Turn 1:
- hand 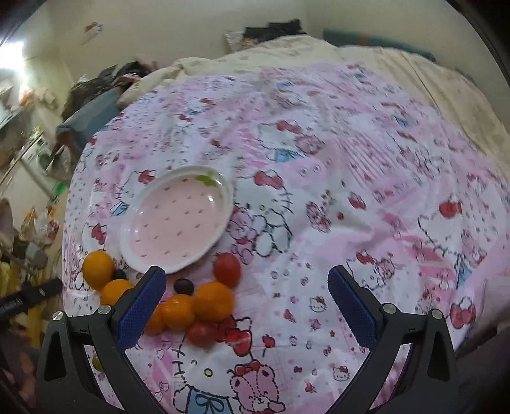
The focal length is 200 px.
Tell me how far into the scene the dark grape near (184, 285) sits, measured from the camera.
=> 21.2 centimeters
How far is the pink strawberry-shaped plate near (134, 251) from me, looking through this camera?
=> 25.7 centimeters
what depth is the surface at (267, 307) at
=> 18.1 centimeters
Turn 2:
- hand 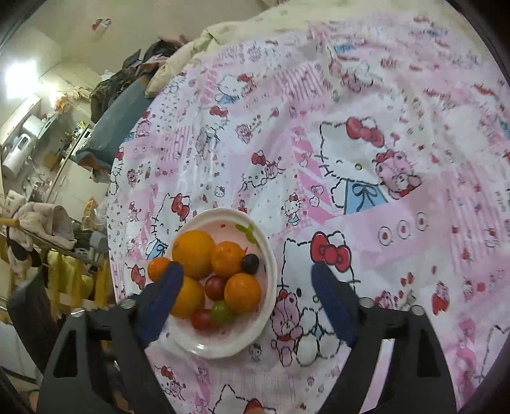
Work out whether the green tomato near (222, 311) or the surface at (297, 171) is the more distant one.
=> The surface at (297, 171)
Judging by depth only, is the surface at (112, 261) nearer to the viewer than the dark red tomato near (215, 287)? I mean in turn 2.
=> No
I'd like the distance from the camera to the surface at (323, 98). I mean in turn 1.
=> 39.4 centimeters
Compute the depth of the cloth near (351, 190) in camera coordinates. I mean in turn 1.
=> 25.0 centimeters
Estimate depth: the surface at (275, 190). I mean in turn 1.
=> 27.1 centimeters
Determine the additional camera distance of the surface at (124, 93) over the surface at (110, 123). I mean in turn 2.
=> 8.7 centimeters
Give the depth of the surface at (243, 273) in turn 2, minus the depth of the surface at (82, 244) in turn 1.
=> -6.6 centimeters
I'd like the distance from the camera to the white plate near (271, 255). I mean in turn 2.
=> 19.5 centimeters
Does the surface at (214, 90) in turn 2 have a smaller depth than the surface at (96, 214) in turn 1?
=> No
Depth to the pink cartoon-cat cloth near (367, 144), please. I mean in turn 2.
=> 19.3 centimeters
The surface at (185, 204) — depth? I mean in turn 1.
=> 31.2 centimeters
